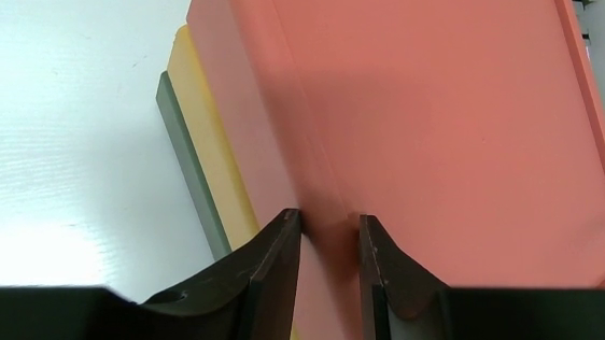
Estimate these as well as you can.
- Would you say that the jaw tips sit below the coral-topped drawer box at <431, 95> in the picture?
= yes
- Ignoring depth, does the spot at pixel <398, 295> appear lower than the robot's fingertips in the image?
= yes
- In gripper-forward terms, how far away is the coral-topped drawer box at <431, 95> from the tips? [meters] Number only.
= 0.05
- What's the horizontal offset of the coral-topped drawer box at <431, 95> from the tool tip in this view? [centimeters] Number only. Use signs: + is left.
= -4
